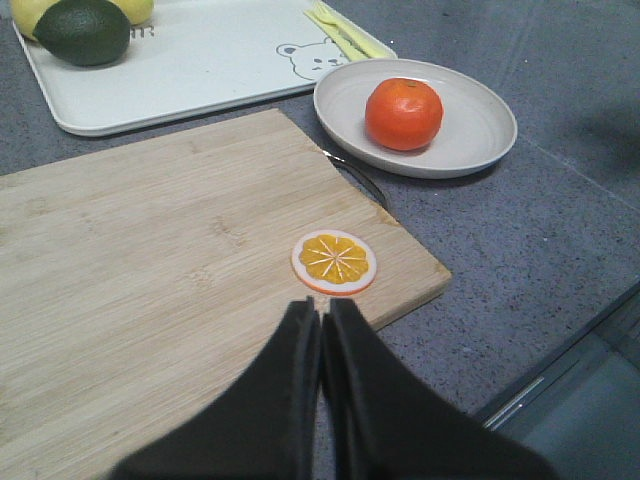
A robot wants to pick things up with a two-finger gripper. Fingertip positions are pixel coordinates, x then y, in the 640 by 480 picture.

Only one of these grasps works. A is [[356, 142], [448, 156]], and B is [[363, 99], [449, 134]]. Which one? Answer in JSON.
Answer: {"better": "B", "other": "misses"}

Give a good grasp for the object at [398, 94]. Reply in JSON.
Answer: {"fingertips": [[359, 110], [446, 130]]}

